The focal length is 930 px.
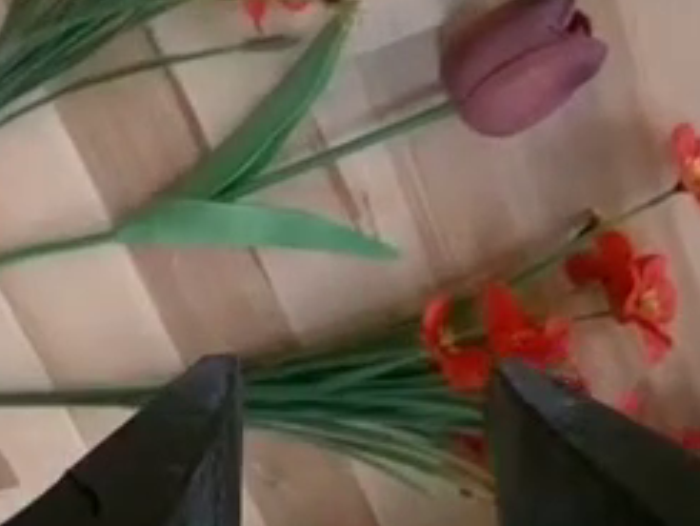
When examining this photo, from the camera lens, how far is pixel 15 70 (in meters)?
0.29

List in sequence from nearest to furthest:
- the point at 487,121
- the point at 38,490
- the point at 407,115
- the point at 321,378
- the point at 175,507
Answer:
the point at 175,507 → the point at 487,121 → the point at 407,115 → the point at 321,378 → the point at 38,490

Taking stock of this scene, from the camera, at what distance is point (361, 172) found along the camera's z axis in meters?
0.32

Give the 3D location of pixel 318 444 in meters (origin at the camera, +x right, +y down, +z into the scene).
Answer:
(-0.013, 0.068, 0.351)

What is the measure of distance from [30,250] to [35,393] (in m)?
0.06

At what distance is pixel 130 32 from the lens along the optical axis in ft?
0.97

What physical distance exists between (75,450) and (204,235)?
117 millimetres

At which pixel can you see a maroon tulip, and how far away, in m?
[527,55], 0.266 m

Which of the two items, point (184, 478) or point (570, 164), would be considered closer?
point (184, 478)

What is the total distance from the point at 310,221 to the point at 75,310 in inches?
3.86

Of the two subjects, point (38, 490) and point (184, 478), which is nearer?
point (184, 478)

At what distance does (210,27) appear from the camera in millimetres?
296

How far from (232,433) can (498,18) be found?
0.21 m

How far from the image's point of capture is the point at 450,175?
1.032 ft

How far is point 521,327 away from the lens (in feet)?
0.99

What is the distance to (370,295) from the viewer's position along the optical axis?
0.33m

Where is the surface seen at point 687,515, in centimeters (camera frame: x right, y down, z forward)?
(2.4, 1.8, 6.9)

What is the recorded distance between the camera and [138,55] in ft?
0.98
